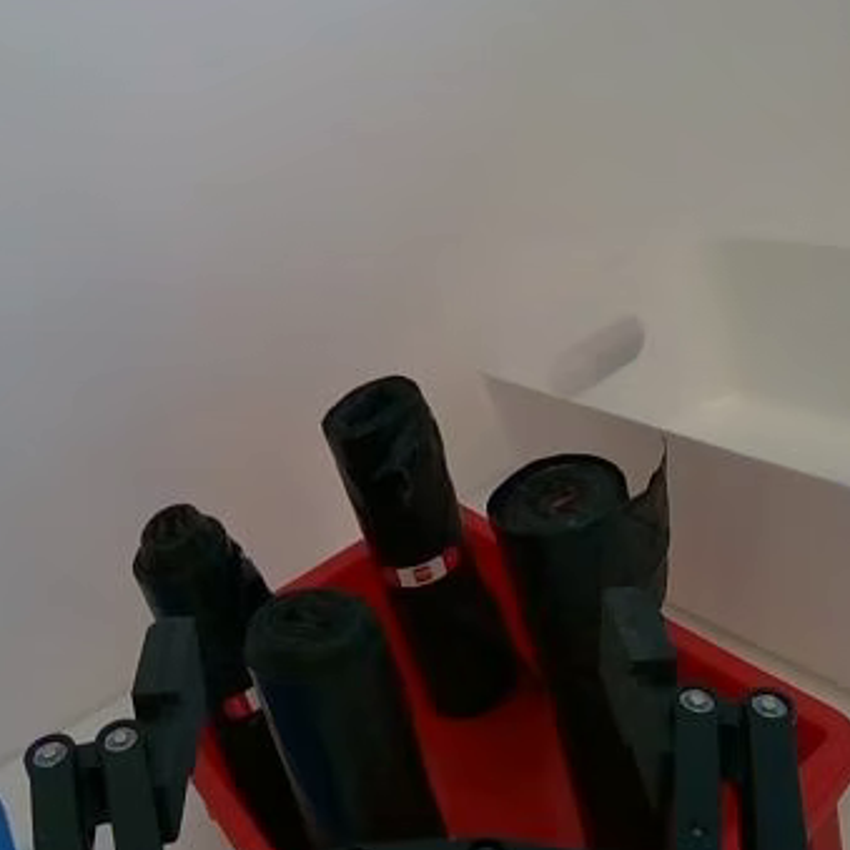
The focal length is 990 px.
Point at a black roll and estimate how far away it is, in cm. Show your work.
Pixel: (382, 432)
Endpoints: (379, 564), (461, 533)
Apparent span = √((461 - 379)² + (564 - 533)²) = 88 px
Real span ≈ 3.7 cm
Distance = focal length · real span / apparent span = 990 · 3.7 / 88 = 41.6 cm
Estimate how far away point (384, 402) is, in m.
0.417
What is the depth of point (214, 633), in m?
0.360
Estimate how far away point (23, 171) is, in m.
0.470
